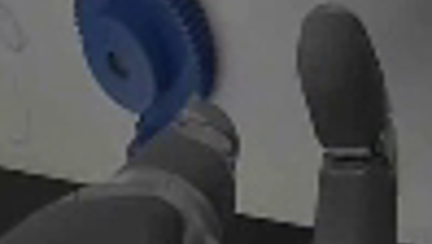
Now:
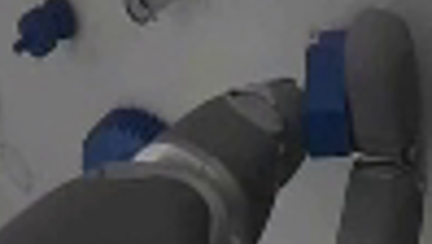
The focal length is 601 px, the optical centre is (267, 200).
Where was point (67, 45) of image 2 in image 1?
out of view
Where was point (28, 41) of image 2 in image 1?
out of view
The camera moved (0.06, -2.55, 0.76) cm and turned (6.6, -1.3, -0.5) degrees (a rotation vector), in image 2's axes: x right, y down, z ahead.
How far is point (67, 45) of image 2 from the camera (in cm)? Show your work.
Match in image 1: out of view, so can't triangulate
Estimated depth ≈ 21.0 cm
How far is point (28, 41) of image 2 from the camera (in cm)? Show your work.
Match in image 1: out of view, so can't triangulate
Estimated depth ≈ 19.0 cm
